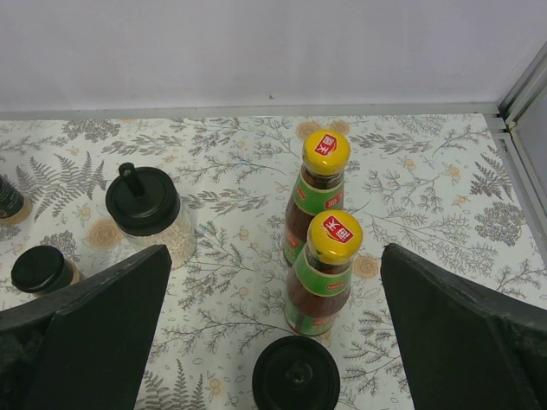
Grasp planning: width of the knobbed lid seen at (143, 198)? 2.6 inches
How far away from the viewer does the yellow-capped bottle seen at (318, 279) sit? 10.0 inches
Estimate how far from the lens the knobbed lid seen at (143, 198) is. 13.0 inches
